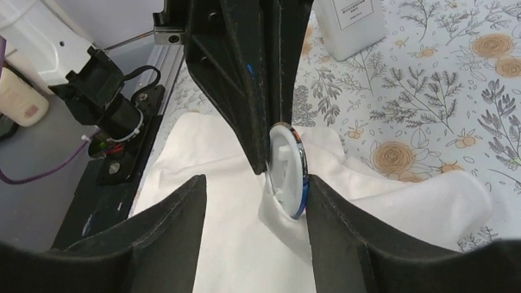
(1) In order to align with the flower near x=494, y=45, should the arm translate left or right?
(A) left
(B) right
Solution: B
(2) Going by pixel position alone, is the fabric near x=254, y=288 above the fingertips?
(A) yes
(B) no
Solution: B
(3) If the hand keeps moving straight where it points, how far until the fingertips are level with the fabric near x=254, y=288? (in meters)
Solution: 0.016 meters
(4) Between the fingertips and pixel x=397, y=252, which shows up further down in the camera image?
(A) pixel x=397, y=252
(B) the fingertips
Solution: A
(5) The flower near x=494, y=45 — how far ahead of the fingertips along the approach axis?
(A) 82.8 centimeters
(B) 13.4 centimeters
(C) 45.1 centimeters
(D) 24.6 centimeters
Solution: D
